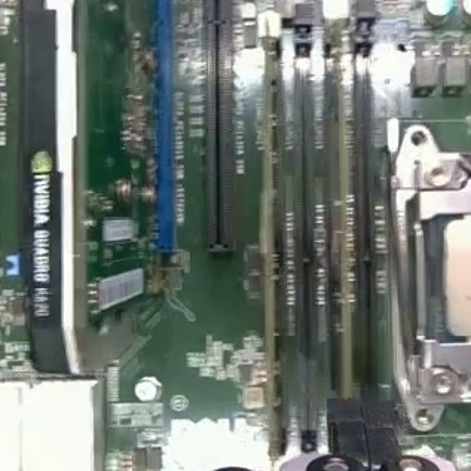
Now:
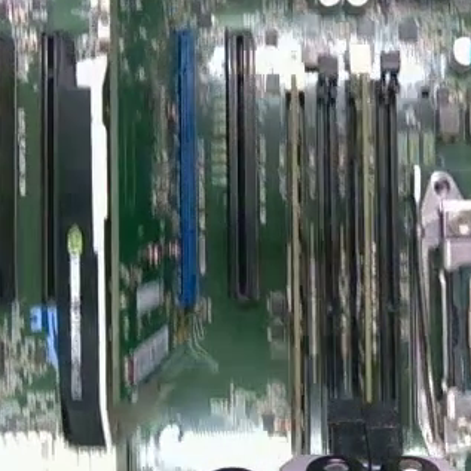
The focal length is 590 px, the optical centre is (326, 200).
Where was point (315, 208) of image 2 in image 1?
[291, 159]
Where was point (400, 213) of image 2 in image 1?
[376, 164]
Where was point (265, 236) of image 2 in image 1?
[242, 188]
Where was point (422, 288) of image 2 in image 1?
[398, 240]
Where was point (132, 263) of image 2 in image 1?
[102, 193]
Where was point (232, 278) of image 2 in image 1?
[209, 228]
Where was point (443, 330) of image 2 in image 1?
[419, 280]
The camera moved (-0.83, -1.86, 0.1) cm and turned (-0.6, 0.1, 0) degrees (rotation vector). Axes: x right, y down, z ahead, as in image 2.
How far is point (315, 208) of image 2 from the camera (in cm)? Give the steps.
In image 1: (291, 159)
Lens distortion: small
With the camera's turn undone = (291, 159) rotated by (0.6, -0.1, 0) degrees = (290, 153)
Disparity in y = 153 - 208 = -55 px
Pixels from centre = 153 - 200 = -47 px
Depth = (focal length * move down - pixels from centre * move ahead) / disparity = (590 * (-1.86) - (-47) * 0.1) / (-55) = (-1097.4 - (-4.7)) / (-55) = -1092.7 / (-55) = 19.9 cm
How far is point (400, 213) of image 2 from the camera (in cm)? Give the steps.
In image 1: (376, 164)
Lens distortion: small
With the camera's turn undone = (376, 164) rotated by (0.6, -0.1, 0) degrees = (375, 158)
Disparity in y = 158 - 213 = -55 px
Pixels from centre = 158 - 200 = -42 px
Depth = (focal length * move down - pixels from centre * move ahead) / disparity = (590 * (-1.86) - (-42) * 0.1) / (-55) = (-1097.4 - (-4.2)) / (-55) = -1093.2 / (-55) = 19.9 cm
